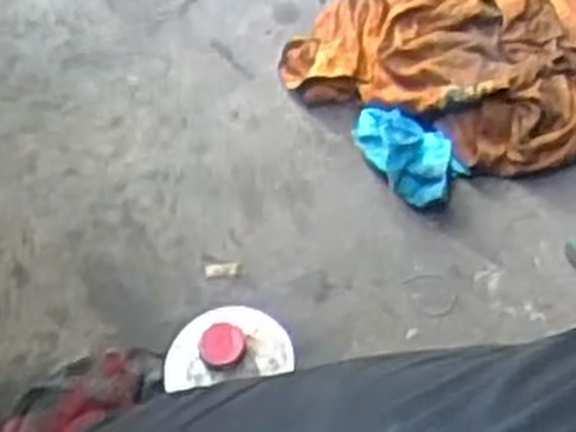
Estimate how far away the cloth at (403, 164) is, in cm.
100.6
